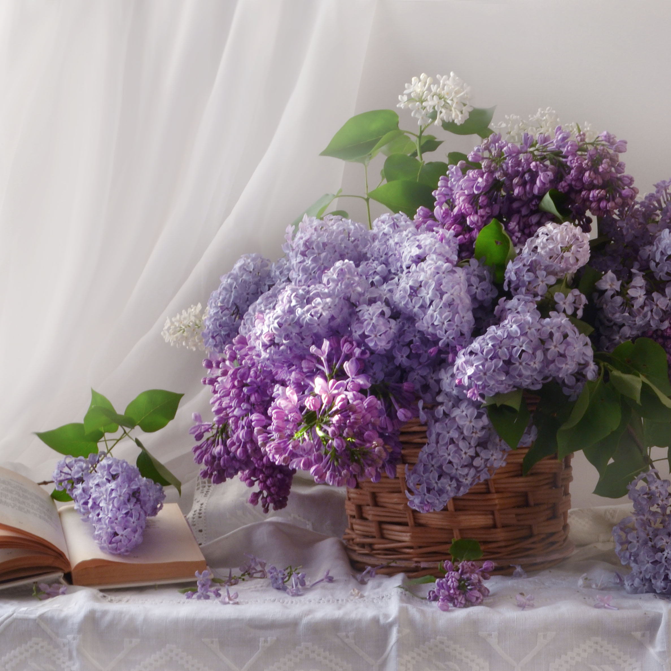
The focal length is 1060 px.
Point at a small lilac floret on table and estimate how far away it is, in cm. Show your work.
Pixel: (461, 584)
Endpoints: (431, 601), (493, 567)
Size in pixels = sqrt((493 - 431)^2 + (601 - 567)^2) = 71 px
Actual size: about 6.1 cm
Distance from the camera = focal length * actual size / size in pixels = 1060 * 6.1 / 71 = 91.1 cm
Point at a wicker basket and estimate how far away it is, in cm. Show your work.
Pixel: (470, 515)
Endpoints: (348, 525), (568, 508)
Size in pixels = sqrt((568 - 348)^2 + (525 - 508)^2) = 221 px
Actual size: about 21.1 cm
Distance from the camera = focal length * actual size / size in pixels = 1060 * 21.1 / 221 = 101.2 cm
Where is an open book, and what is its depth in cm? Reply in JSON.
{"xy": [37, 540], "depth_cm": 96.2}
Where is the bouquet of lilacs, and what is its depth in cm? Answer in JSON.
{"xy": [492, 310], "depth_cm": 94.8}
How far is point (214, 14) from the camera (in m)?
1.273
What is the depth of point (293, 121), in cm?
126.8
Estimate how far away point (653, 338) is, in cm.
95.2
